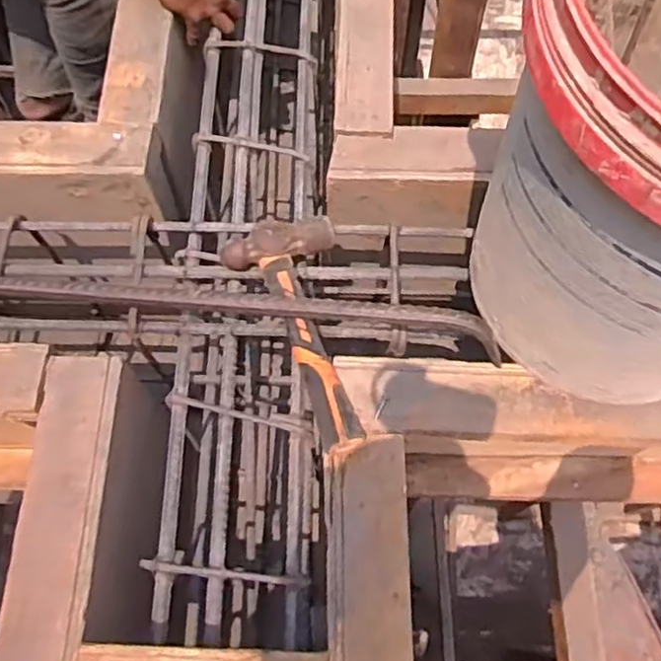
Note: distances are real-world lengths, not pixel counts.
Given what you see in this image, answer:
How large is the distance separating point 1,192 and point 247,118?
0.332 meters

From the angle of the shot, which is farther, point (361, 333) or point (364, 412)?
point (361, 333)

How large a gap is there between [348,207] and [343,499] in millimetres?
334

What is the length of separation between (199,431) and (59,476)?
0.837 feet

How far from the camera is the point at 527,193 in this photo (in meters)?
0.477

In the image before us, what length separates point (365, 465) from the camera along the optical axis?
2.059 ft

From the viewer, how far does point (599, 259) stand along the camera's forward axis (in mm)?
440

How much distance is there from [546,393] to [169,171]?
0.509 meters

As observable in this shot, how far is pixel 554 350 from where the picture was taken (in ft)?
1.937

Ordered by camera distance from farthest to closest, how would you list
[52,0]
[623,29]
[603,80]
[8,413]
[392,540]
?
[52,0], [8,413], [392,540], [623,29], [603,80]

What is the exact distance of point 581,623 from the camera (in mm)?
944

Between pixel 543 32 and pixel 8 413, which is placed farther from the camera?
pixel 8 413

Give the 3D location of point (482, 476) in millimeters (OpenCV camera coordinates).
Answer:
(217, 206, 989)

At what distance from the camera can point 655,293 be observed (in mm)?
430

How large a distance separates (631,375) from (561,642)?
0.549 m

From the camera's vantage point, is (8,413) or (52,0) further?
(52,0)

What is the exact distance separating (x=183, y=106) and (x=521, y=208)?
54.9cm

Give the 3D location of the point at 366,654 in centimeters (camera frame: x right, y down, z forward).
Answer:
(3.0, 26.2, 57.4)

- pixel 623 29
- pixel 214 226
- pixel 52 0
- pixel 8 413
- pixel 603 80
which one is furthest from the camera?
pixel 52 0

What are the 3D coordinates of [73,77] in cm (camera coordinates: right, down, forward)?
(-43.3, -42.7, 114.1)

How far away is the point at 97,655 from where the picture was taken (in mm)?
572

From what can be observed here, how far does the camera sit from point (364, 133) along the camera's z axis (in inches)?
29.85

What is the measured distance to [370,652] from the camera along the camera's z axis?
0.574 metres
